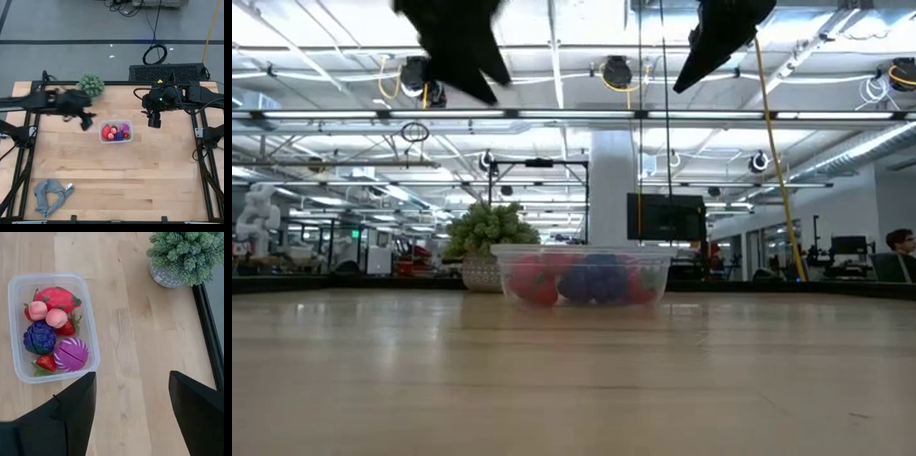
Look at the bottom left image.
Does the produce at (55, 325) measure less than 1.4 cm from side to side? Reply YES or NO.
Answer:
NO
